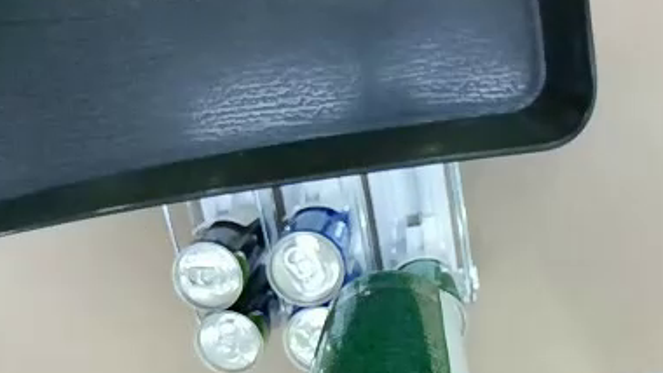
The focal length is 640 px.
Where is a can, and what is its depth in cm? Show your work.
Pixel: (309, 255)
Endpoints: (269, 252), (344, 259)
Apparent span = √((344 − 269)² + (259 − 252)²) = 75 px
Real span ≈ 5.0 cm
Depth = focal length × real span ÷ apparent span = 640 × 5.0 ÷ 75 = 42.7 cm
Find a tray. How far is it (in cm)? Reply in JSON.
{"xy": [157, 23], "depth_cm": 30.6}
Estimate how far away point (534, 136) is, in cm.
31.5
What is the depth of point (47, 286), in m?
0.572
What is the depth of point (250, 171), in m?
0.329
